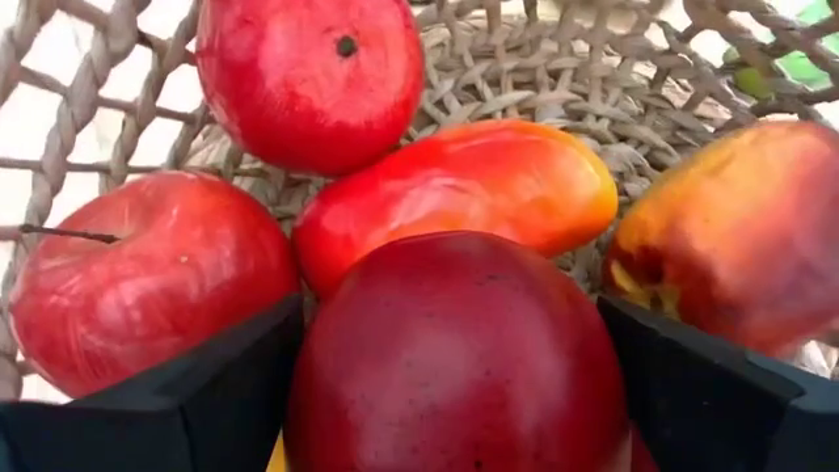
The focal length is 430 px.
Looking at the image, does the red apple at (121, 302) sit to the right of the end effector?
Nope
